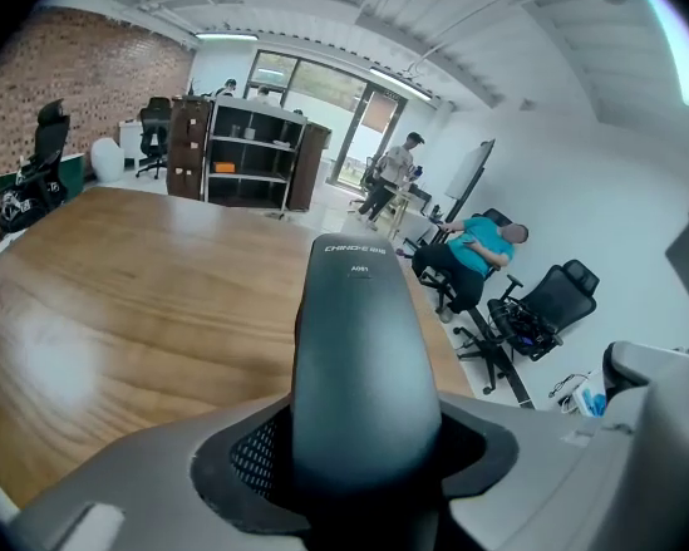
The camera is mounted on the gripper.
the point at [506, 250] camera distance	1.29 m
estimated 3D distance, the point at [251, 144] to the point at [339, 192]	2.38 m
distant one of the point at [213, 392], the point at [393, 177]	the point at [393, 177]
the point at [254, 153] range from camera	1.50 m
depth of the point at [441, 156]	2.80 m
